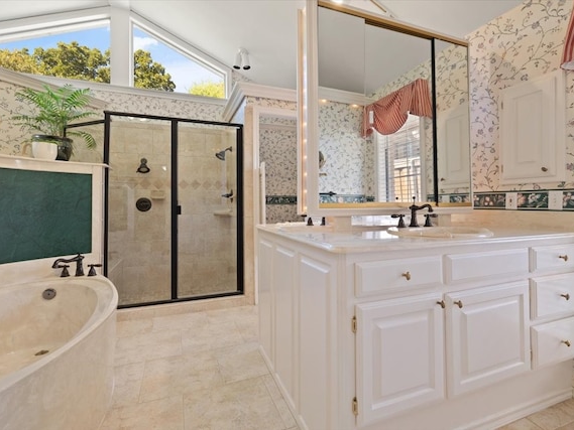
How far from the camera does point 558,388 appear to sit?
158 cm

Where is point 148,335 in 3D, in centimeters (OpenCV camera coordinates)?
(-114, 100, 238)

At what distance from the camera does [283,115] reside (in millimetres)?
3163

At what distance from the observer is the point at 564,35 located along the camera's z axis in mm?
1615

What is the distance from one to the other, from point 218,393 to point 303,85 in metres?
1.86

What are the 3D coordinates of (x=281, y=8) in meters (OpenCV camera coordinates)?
(-0.05, -2.11, 2.92)

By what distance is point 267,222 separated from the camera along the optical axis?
388 centimetres

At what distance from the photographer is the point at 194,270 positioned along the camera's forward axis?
3420mm

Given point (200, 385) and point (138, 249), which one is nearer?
point (200, 385)

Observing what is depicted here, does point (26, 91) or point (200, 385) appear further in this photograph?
point (26, 91)

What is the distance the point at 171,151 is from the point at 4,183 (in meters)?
1.54

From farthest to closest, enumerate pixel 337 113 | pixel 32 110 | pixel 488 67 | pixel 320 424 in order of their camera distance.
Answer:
pixel 32 110 > pixel 488 67 > pixel 337 113 > pixel 320 424

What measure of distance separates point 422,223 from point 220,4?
3183 mm

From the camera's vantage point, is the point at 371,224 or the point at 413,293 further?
the point at 371,224

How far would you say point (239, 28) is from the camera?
3475 millimetres

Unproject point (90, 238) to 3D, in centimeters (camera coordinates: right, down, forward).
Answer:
(-164, 19, 241)

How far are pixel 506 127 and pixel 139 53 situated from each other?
448cm

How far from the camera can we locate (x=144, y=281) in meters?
3.28

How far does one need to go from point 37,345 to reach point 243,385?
134 centimetres

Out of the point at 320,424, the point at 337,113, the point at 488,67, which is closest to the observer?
the point at 320,424

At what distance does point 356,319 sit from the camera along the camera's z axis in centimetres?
105

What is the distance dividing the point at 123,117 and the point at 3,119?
101 cm

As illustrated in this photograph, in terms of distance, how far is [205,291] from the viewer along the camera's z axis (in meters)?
3.29
